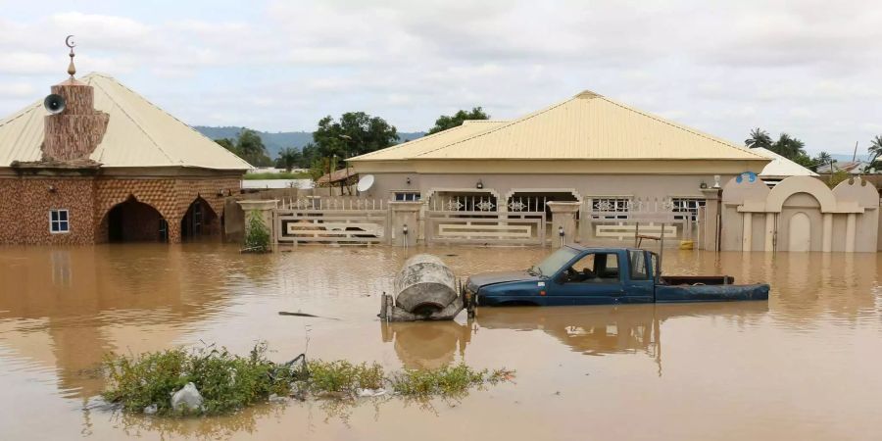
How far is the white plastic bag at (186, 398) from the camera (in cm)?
807.0
